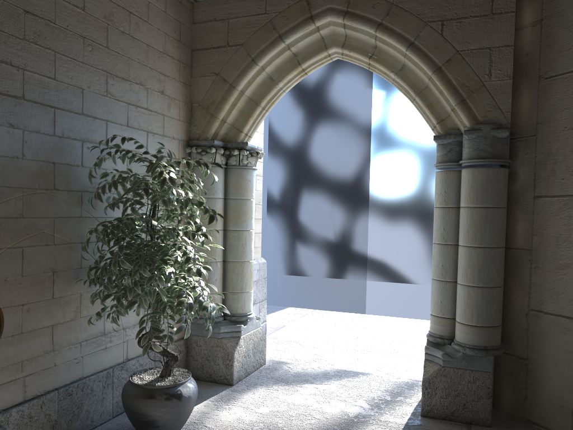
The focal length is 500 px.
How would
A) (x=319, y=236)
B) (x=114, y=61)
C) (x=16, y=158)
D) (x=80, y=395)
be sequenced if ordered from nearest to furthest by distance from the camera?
(x=16, y=158), (x=80, y=395), (x=114, y=61), (x=319, y=236)

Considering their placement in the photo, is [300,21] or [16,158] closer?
[16,158]

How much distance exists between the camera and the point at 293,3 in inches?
129

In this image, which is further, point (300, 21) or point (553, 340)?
point (300, 21)

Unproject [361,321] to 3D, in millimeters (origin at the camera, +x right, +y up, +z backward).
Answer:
(875, -971, -5764)

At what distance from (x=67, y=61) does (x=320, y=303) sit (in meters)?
7.72

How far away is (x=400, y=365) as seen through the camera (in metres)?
4.09

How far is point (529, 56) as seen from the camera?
2.97m

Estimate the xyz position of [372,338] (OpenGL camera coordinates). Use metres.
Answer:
(0.86, -1.01, -4.97)

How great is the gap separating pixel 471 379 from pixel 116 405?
211 centimetres

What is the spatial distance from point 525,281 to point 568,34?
4.63 feet

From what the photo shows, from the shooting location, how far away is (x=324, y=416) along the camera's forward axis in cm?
301

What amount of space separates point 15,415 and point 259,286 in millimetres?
2712

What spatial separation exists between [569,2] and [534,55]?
0.31m

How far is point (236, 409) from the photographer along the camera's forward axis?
3.08m

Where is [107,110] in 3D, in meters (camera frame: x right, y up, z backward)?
(-1.01, 0.72, -2.79)

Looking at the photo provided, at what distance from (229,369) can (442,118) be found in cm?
222

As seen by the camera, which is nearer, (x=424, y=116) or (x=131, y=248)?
(x=131, y=248)

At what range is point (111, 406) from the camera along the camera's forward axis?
9.47 ft

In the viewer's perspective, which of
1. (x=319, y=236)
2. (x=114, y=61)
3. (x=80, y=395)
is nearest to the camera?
(x=80, y=395)

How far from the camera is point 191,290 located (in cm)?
250

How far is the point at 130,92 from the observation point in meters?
2.97

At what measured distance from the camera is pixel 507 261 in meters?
3.11
